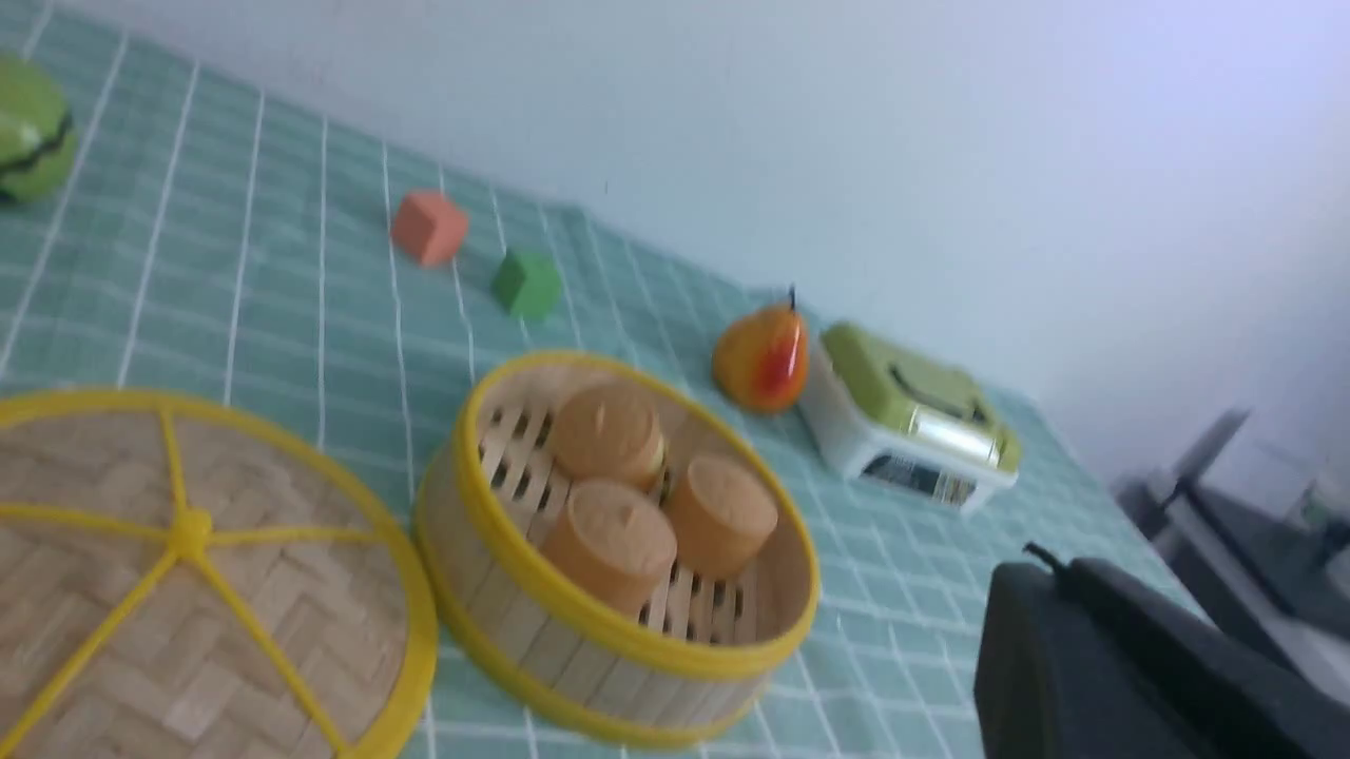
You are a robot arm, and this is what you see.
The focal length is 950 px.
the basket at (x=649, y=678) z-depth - 43 cm.
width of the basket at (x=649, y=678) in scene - 19 cm.
